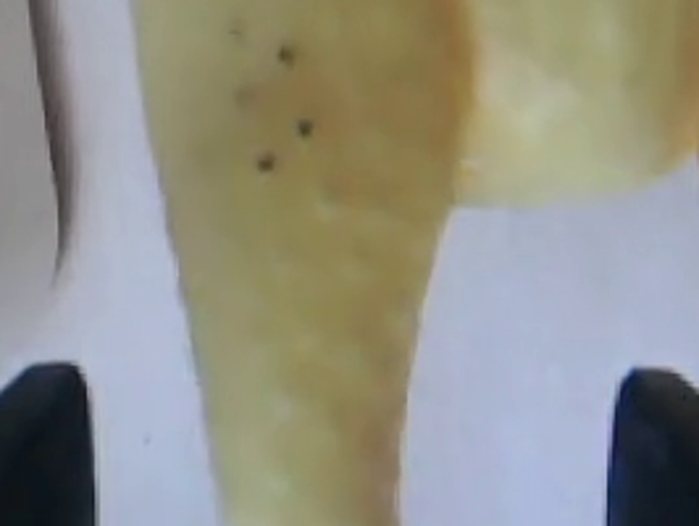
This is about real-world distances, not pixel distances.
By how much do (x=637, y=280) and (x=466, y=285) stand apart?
0.094 ft

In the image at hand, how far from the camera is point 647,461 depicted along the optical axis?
106 mm

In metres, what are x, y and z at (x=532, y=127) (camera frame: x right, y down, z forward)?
(0.018, -0.013, 0.127)

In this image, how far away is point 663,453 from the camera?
0.102 m

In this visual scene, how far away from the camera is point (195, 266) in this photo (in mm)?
121

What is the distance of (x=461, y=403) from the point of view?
22.5cm

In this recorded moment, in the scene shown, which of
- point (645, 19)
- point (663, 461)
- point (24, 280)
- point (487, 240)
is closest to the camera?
point (663, 461)

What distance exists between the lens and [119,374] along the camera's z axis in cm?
25.9

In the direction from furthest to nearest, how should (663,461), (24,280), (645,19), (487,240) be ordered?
(24,280), (487,240), (645,19), (663,461)

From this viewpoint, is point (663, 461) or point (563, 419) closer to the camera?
point (663, 461)

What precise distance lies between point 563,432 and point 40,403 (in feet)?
0.421

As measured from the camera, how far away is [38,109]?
23.2 cm

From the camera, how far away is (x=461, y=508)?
232 millimetres

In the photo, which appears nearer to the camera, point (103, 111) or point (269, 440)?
point (269, 440)

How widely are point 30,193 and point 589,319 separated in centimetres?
10.0

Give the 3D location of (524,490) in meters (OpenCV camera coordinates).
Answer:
(0.029, 0.038, 0.225)

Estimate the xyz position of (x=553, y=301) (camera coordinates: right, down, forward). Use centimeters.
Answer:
(3.3, 0.6, 21.1)

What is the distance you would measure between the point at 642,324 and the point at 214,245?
0.105 m

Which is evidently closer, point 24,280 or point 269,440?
point 269,440

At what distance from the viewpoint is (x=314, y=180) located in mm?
116

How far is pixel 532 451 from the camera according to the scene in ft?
0.729

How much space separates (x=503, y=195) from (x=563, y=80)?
0.051 feet

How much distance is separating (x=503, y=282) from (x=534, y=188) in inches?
3.18
